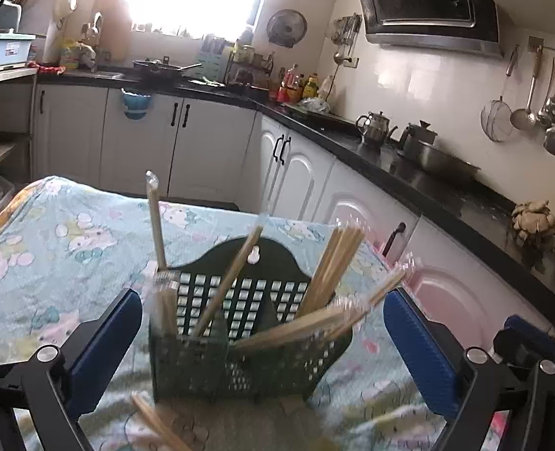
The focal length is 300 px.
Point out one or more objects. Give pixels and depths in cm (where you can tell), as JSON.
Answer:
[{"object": "cartoon-cat cloth", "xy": [34, 270], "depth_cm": 31.5}, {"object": "dark green holder", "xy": [246, 329]}]

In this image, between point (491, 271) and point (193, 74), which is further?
point (193, 74)

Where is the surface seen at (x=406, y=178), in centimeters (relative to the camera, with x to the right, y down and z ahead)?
(32.9, -11.6, 70.2)

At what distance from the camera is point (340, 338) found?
0.257m

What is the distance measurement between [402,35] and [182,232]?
4.664 ft

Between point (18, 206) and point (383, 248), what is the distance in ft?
2.670

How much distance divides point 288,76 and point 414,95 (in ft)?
2.737

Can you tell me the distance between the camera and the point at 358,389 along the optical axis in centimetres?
32.2

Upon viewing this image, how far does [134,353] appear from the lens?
28.1cm

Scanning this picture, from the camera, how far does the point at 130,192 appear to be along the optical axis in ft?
5.120

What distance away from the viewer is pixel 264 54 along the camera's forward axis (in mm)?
1897

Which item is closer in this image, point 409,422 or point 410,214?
point 409,422

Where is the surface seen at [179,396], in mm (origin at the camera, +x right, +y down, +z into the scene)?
(-96, 175, 255)

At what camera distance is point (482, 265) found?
18.38 inches

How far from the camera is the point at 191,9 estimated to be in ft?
5.419

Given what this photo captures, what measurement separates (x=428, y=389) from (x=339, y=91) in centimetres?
202.5

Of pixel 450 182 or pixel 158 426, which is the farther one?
pixel 450 182

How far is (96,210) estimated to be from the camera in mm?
488
